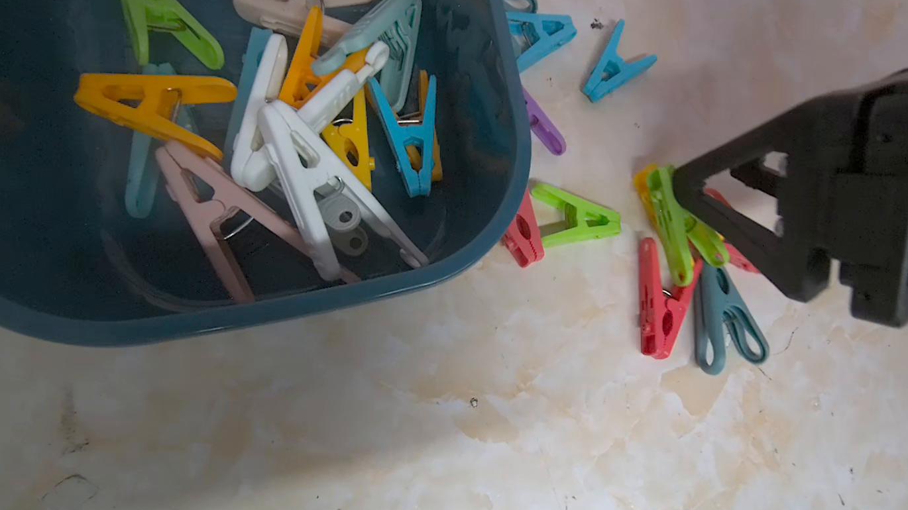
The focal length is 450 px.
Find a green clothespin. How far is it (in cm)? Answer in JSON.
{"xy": [150, 7], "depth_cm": 16.8}
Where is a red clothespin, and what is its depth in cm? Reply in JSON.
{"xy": [663, 308], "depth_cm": 22.5}
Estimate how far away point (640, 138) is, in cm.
24.7
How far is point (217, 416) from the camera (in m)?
0.166
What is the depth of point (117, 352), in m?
0.161
